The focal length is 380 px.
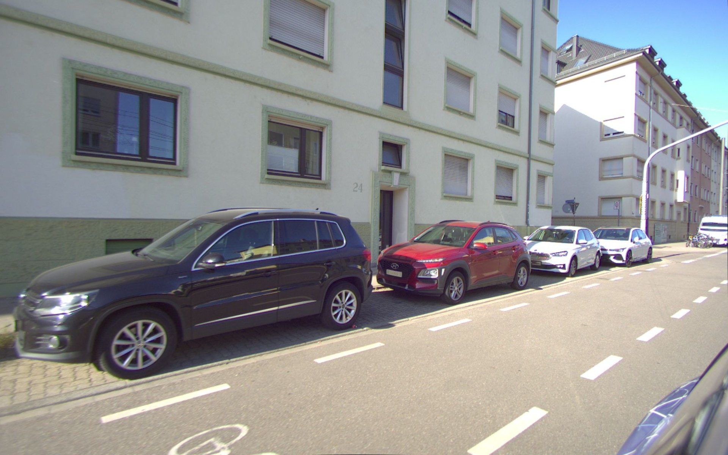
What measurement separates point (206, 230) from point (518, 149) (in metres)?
15.6

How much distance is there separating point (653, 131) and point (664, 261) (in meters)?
22.2

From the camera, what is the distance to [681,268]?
42.7 ft

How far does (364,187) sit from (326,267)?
20.3ft

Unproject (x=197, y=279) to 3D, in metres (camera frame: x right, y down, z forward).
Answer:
(-1.73, 0.58, 4.04)

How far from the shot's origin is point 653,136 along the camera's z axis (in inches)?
1242

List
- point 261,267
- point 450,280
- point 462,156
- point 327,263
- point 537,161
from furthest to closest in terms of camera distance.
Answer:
point 537,161 > point 462,156 > point 450,280 > point 327,263 > point 261,267

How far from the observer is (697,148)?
1743 inches

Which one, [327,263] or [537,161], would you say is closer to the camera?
[327,263]

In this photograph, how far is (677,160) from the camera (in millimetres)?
37754

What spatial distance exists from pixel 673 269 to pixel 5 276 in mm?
17730

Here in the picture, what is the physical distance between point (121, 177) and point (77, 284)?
14.4 feet

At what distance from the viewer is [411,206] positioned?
486 inches

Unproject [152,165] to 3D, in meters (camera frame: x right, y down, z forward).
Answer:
(-4.09, -1.10, 7.45)

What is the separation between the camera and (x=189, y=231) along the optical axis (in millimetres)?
4523

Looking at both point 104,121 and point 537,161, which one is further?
point 537,161

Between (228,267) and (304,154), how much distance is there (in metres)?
6.09

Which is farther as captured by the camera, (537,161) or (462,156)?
(537,161)

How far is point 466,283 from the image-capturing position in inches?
293

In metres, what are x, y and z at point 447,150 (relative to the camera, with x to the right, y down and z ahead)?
(3.20, -2.55, 13.66)

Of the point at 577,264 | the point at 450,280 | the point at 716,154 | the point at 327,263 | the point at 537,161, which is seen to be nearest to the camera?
the point at 327,263

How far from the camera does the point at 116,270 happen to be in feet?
12.4

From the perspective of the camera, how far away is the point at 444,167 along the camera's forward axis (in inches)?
538
